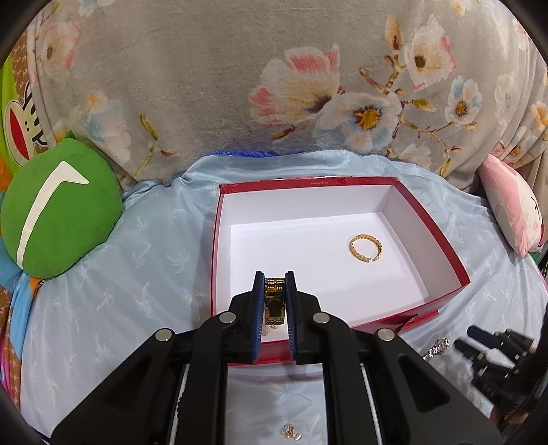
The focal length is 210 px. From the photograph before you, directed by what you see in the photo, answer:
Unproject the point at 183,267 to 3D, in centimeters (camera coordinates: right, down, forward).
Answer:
(-14.4, 7.2, 30.9)

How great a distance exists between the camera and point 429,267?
27.3 centimetres

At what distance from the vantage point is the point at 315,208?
38.0 centimetres

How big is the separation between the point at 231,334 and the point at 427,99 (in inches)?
22.72

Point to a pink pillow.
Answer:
(514, 202)

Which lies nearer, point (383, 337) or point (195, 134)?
point (383, 337)

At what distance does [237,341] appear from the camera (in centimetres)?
6.9

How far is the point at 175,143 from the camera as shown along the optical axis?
398mm

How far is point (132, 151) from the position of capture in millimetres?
384

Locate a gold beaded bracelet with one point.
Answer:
[274,301]

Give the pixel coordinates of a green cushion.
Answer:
[58, 209]

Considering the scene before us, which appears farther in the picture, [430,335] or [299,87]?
[299,87]

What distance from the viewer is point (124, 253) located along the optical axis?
317mm

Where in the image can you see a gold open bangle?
[365, 247]

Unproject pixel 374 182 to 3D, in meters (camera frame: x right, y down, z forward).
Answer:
(0.187, -0.073, 0.355)

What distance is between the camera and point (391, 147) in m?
0.477

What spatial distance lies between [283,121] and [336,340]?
0.423m

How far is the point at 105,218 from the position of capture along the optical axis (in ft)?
1.157

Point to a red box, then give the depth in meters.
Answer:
(442, 240), 0.246 meters

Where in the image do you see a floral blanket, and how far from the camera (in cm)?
(240, 86), 32.8 cm

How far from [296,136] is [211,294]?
0.378 meters

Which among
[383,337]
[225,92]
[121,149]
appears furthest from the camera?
[121,149]

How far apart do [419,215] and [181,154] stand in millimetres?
492
